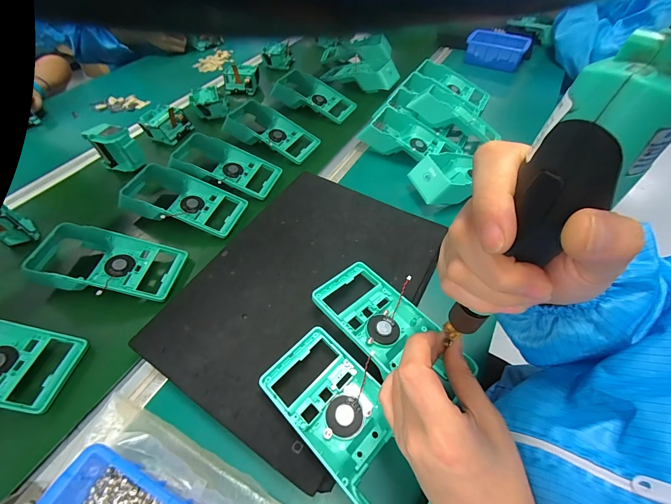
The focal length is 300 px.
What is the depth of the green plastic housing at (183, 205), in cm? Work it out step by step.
Endpoints: (126, 183), (239, 217)
Real size ≈ 18.9 cm
Apparent size = √((239 − 126)² + (217 − 183)²) = 118 px
Depth = focal length × real size ÷ apparent size = 300 × 18.9 ÷ 118 = 48.1 cm
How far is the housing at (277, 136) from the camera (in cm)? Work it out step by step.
Endpoints: (230, 111), (313, 152)
Real size ≈ 18.3 cm
Apparent size = √((313 − 230)² + (152 − 111)²) = 93 px
Depth = focal length × real size ÷ apparent size = 300 × 18.3 ÷ 93 = 59.0 cm
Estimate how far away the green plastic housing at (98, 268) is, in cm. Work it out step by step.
Endpoints: (30, 253), (178, 276)
Real size ≈ 20.3 cm
Apparent size = √((178 − 30)² + (276 − 253)²) = 150 px
Depth = focal length × real size ÷ apparent size = 300 × 20.3 ÷ 150 = 40.6 cm
